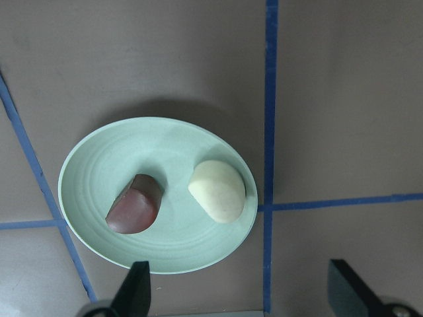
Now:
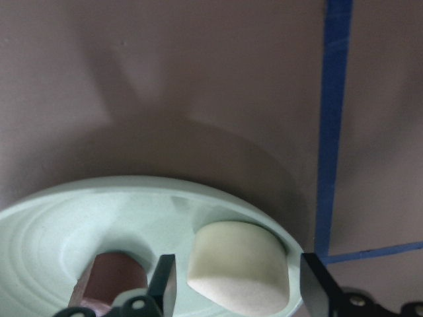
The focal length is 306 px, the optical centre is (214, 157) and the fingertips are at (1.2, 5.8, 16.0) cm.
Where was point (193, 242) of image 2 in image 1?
[193, 172]
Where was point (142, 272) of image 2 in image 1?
[159, 191]
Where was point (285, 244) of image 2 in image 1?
[245, 181]
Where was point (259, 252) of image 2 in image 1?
[229, 174]
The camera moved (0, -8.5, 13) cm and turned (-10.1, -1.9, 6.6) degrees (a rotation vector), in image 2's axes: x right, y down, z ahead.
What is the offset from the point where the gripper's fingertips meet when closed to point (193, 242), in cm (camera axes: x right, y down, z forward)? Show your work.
Match in image 1: (193, 172)
Lens distortion: small
Corrected for the turn = (193, 172) rotated by (10.1, 1.9, -6.6) degrees = (202, 120)
Parallax in y = 120 - 242 = -122 px
Pixels from centre = 120 - 157 = -37 px
Depth = (focal length · move down - pixels from centre · move ahead) / parallax = (306 · (-8.5) - (-37) · 13) / (-122) = (-2601 - (-481)) / (-122) = -2120 / (-122) = 17.4 cm
Right of the camera = (x - centre x) · depth / focal length = (193 - 214) · 17.4 / 306 = -1.2 cm
Down from the camera = (y - centre y) · depth / focal length = (242 - 157) · 17.4 / 306 = 4.8 cm
Offset = (right, down, depth) - fingertips = (-1.2, 4.8, 17.4) - (1.2, 5.8, 16.0) = (-2.4, -1.0, 1.4) cm
Is that point where the fingertips would close? maybe
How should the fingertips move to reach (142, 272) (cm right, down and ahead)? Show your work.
Match in image 1: (159, 191)
Lens distortion: small
Corrected for the turn = (159, 191) rotated by (10.1, 1.9, -6.6) degrees = (171, 142)
Parallax in y = 142 - 272 = -130 px
Pixels from centre = 142 - 157 = -15 px
Depth = (focal length · move down - pixels from centre · move ahead) / parallax = (306 · (-8.5) - (-15) · 13) / (-130) = (-2601 - (-195)) / (-130) = -2406 / (-130) = 18.5 cm
Right of the camera = (x - centre x) · depth / focal length = (142 - 214) · 18.5 / 306 = -4.4 cm
Down from the camera = (y - centre y) · depth / focal length = (272 - 157) · 18.5 / 306 = 7.0 cm
Offset = (right, down, depth) - fingertips = (-4.4, 7.0, 18.5) - (1.2, 5.8, 16.0) = (-5.6, 1.2, 2.5) cm
Is that point where the fingertips would close? no
